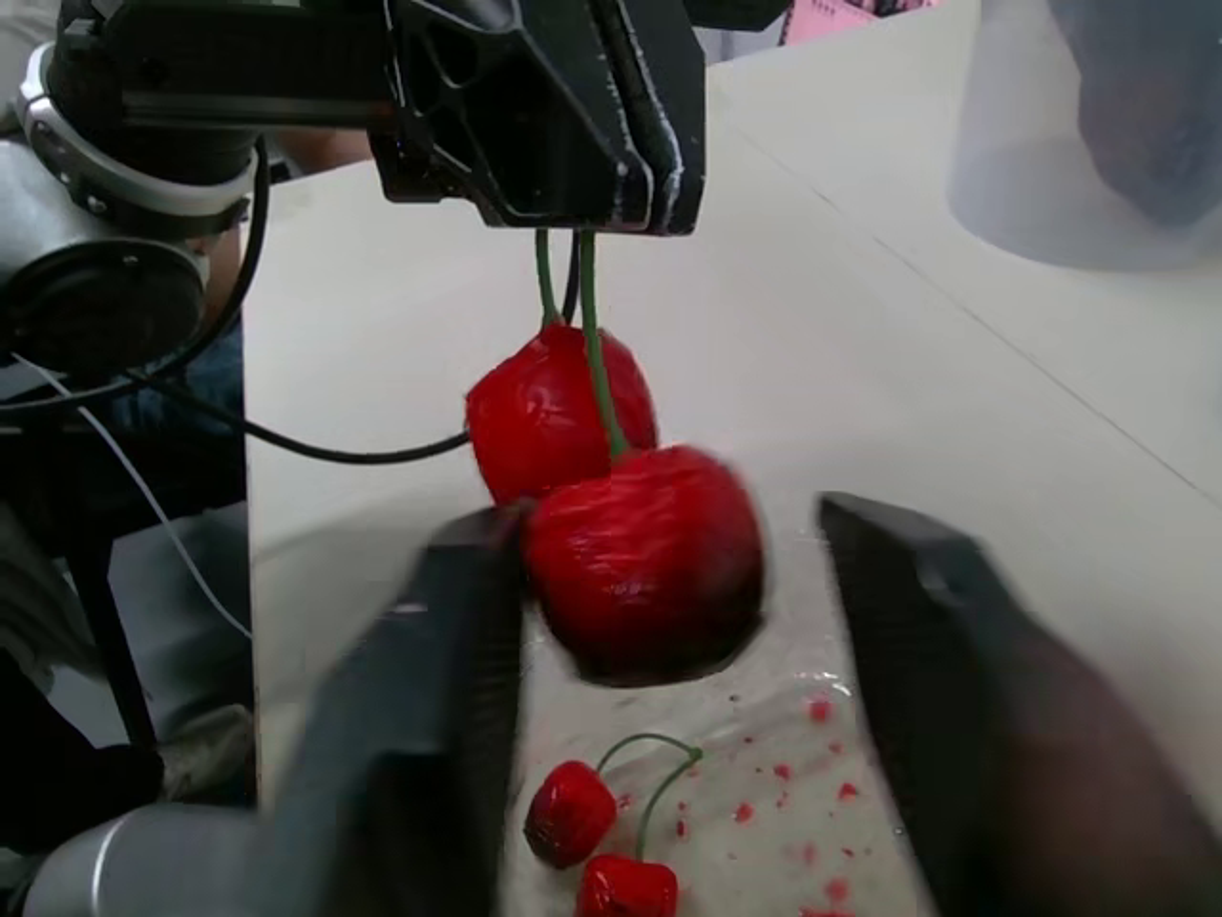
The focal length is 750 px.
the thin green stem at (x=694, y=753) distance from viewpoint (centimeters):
26
